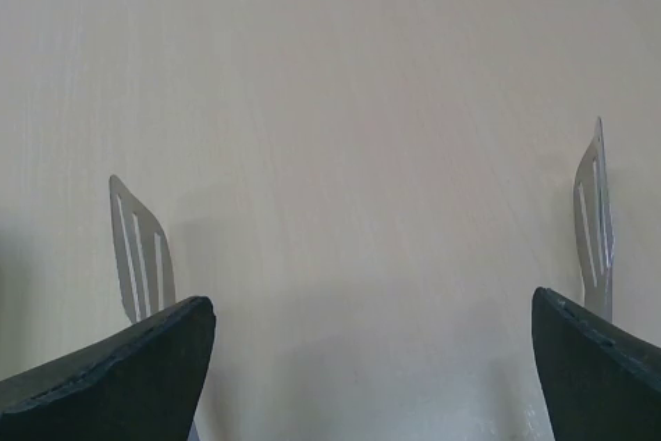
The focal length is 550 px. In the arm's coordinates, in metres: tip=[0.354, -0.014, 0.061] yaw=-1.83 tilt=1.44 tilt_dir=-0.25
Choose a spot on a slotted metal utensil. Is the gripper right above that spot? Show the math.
Slotted metal utensil: pixel (144, 263)
Going straight down, the gripper lands at: (381, 361)
Gap right in the image ~ -0.091 m
Gap up in the image ~ 0.039 m
Image right, in the arm's axes = (cos(yaw), sin(yaw)) = (cos(-1.83), sin(-1.83)) = (-0.256, -0.967)
Image up, in the arm's axes = (-sin(yaw), cos(yaw)) = (0.967, -0.256)
Move = gap right * image right + gap up * image up = -0.091 * (-0.256, -0.967) + 0.039 * (0.967, -0.256) = (0.061, 0.078) m
New position = tip + move = (0.354, -0.014) + (0.061, 0.078) = (0.415, 0.064) m
Distance to move = sqrt(0.061**2 + 0.078**2) = 0.099 m
Lined up (within 0.02 m)? 0.099 >= 0.02, so no
